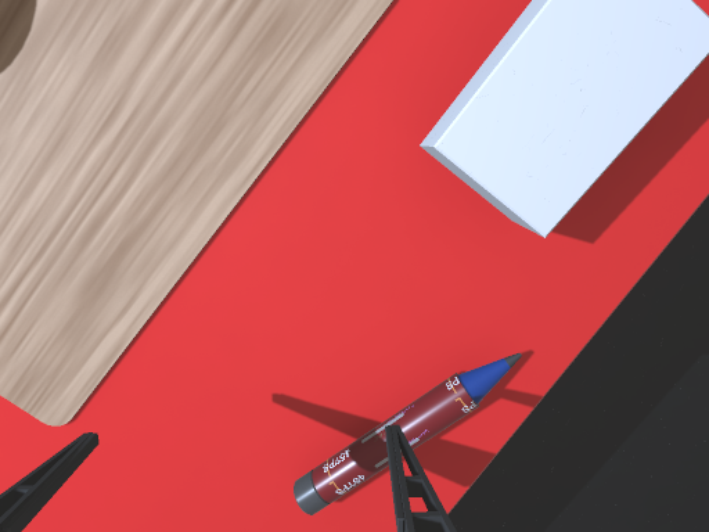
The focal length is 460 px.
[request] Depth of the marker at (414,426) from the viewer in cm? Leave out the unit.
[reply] 20.7
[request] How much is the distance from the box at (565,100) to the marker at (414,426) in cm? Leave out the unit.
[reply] 14.4
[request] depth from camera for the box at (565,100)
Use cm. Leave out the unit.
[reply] 15.1
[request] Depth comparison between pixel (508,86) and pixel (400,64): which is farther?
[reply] pixel (400,64)
